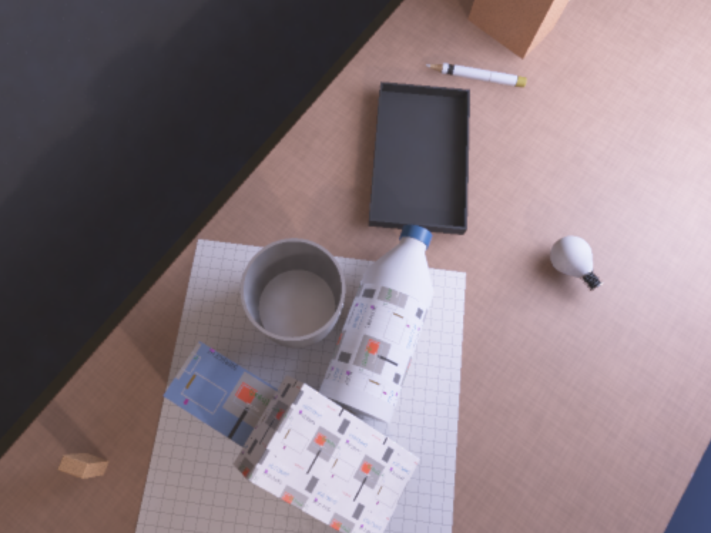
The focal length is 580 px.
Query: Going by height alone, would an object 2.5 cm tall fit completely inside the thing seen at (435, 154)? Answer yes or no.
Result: No.
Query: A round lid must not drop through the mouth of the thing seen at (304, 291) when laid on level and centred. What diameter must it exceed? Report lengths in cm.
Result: 8.5 cm.
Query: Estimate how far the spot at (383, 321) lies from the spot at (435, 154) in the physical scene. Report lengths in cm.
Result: 21.9 cm.
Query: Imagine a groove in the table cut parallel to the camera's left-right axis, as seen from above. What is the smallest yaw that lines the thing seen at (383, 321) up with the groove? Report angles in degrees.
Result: 69 deg.
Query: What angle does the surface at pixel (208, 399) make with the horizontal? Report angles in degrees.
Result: 0 deg.
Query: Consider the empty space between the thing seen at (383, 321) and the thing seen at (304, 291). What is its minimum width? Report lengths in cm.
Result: 0.8 cm.
